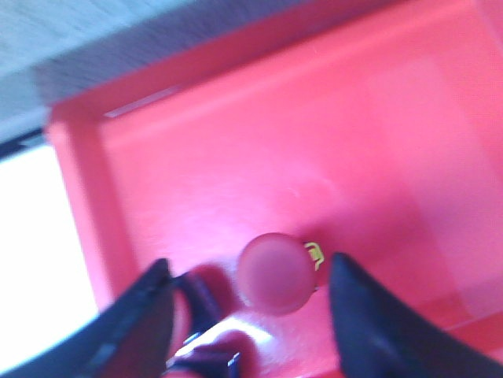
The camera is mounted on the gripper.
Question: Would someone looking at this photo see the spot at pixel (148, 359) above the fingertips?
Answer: no

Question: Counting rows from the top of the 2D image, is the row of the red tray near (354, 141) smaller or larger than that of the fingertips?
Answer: smaller

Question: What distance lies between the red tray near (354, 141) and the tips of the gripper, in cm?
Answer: 17.4 cm

